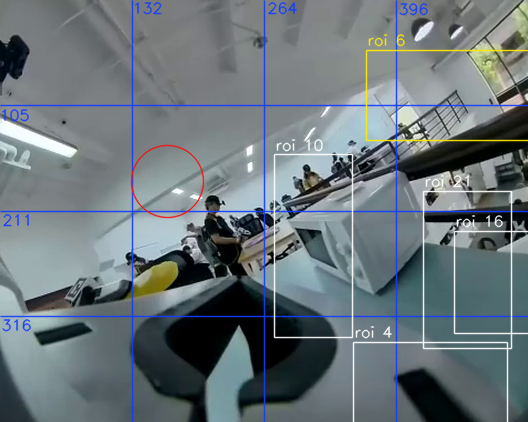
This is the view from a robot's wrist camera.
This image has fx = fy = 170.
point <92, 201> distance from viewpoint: 7.3 ft
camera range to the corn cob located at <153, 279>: 0.8 ft
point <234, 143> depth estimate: 8.0 ft
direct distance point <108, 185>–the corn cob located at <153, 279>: 10.8 ft
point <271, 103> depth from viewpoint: 8.2 ft
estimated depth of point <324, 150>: 18.9 ft
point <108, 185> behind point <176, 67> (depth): 1.7 ft
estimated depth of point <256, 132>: 8.1 ft
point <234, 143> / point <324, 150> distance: 14.4 ft
